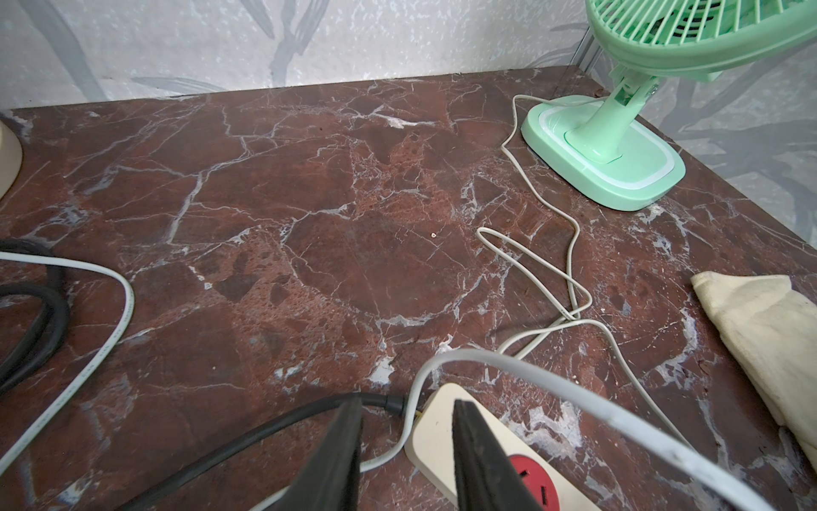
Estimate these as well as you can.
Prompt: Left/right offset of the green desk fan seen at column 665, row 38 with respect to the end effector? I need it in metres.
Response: Estimate: 0.213 metres to the right.

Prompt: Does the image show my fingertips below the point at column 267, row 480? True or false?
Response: False.

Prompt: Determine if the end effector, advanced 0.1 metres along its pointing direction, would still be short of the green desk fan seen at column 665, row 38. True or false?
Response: True

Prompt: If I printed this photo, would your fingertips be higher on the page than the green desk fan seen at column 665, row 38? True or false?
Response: False.

